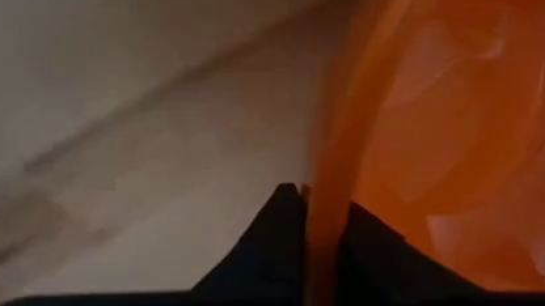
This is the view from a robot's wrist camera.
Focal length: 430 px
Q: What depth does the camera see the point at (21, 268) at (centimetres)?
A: About 17 centimeters.
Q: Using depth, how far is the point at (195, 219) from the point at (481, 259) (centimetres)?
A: About 11 centimeters.
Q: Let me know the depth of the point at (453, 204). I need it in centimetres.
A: About 14 centimeters.
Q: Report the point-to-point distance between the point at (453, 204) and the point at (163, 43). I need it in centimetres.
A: About 11 centimeters.
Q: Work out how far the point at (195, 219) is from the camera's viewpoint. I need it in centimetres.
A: About 19 centimeters.
